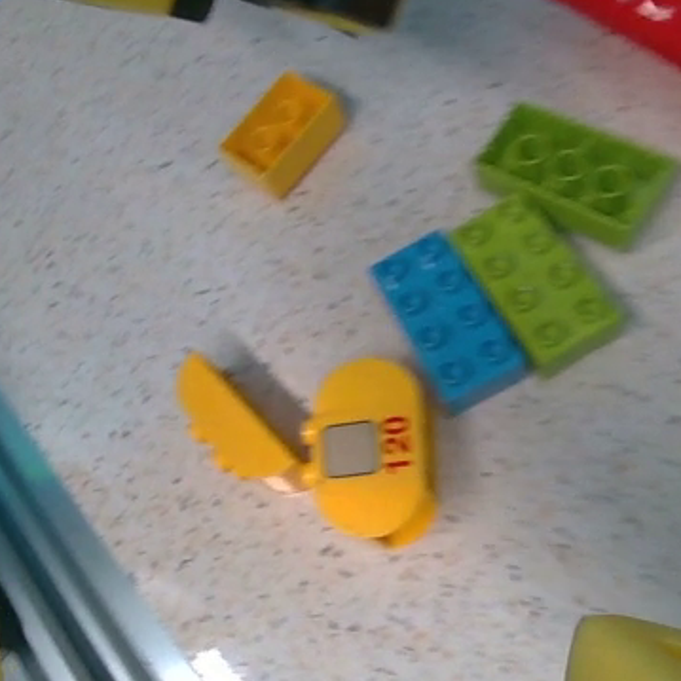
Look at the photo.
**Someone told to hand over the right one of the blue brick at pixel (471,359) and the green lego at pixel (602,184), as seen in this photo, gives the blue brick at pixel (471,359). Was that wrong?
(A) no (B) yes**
(B) yes

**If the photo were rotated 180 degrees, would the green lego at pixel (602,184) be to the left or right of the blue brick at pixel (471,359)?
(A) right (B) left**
(B) left

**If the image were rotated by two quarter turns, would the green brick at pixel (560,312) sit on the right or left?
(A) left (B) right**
(A) left

